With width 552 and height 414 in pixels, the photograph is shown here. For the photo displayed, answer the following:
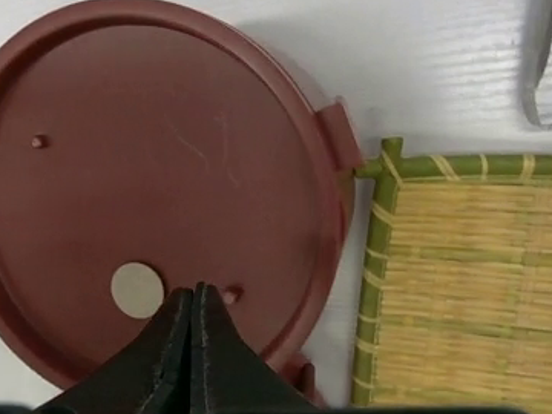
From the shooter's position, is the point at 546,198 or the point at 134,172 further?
the point at 546,198

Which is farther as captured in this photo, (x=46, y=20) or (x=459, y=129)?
(x=459, y=129)

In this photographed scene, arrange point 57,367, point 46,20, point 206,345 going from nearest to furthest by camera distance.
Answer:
point 206,345, point 46,20, point 57,367

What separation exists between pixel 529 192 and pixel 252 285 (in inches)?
5.09

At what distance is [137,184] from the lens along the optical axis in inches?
8.25

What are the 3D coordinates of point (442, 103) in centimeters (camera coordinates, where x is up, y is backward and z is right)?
(4.5, -27.0, 7.1)

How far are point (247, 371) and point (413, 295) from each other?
20.1 cm

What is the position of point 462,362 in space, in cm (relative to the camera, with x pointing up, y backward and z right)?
(-7.1, -28.2, 8.4)

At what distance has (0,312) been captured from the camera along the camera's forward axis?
224 millimetres

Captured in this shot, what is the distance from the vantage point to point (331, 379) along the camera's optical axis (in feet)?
0.985

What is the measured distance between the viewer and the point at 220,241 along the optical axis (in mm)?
207

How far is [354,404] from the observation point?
29.0 cm

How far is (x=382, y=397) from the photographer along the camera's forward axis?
0.290m

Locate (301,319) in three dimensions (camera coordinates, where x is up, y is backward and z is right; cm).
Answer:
(-3.7, -20.0, 0.8)

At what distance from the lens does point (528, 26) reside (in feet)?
0.848

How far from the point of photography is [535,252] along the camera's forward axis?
10.52 inches

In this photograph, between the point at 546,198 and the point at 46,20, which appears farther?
the point at 546,198

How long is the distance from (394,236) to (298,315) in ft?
0.285

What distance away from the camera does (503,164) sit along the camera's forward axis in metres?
0.257

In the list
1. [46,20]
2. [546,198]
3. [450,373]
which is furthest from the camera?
[450,373]

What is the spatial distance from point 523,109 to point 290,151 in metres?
0.123

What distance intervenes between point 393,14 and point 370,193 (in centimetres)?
7.8

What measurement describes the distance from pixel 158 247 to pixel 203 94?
0.184 ft
